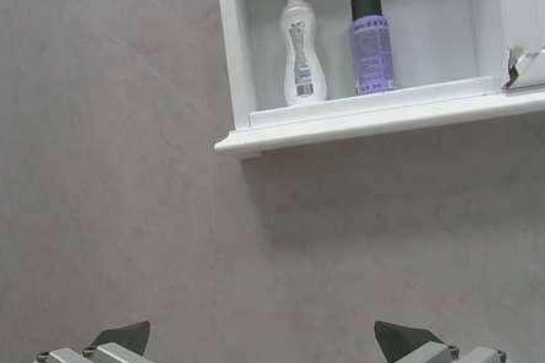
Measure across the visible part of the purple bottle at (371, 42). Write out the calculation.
Physical size ~ 4.2 cm
Edge pixels: (351, 44), (389, 41)
Size in the image = sqrt((389 - 351)**2 + (44 - 41)**2) = 38 px
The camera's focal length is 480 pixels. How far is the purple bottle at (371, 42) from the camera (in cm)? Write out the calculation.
Depth = focal length * physical size / size in the image = 480 * 4.2 / 38 = 53.1 cm
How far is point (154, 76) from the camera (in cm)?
66.1
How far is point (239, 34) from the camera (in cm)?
53.8
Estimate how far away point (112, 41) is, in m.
0.671
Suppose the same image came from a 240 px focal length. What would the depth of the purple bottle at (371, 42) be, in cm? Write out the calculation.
Depth = focal length * physical size / size in the image = 240 * 4.2 / 38 = 26.5 cm
